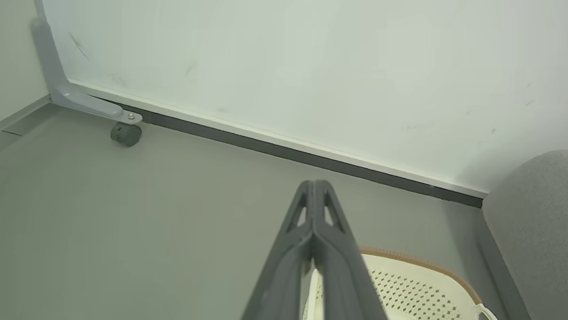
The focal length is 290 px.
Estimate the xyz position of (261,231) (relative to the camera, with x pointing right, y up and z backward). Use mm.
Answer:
(-48, -156, -619)

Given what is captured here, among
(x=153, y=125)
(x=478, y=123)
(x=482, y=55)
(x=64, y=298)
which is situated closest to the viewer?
(x=64, y=298)

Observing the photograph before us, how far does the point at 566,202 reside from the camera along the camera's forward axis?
1.536 feet

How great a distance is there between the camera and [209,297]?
499 millimetres

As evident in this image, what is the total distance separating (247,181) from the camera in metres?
0.717

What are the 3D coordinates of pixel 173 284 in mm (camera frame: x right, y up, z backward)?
(-193, -218, -503)

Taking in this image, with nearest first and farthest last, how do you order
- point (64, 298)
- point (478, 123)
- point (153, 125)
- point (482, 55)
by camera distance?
point (64, 298), point (482, 55), point (478, 123), point (153, 125)

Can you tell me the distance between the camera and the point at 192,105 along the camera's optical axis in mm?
748

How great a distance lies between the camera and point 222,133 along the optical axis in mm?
780

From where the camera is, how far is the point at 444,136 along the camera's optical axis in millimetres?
699

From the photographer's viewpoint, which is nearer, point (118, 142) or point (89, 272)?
point (89, 272)

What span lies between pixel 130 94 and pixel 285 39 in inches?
16.29

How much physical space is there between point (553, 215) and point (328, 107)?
51.5 centimetres

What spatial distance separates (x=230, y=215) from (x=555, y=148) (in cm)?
83.7

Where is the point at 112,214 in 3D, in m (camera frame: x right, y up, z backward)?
(-0.331, -0.105, -0.575)

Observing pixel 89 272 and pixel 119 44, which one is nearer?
pixel 89 272

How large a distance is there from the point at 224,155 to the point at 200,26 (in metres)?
0.301

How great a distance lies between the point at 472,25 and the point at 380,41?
0.185m

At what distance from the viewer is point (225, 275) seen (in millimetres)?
533

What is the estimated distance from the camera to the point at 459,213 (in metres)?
0.791

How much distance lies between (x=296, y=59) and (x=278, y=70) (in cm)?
4.9

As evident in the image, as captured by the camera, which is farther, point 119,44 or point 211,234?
point 119,44

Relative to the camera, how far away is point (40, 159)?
633 millimetres
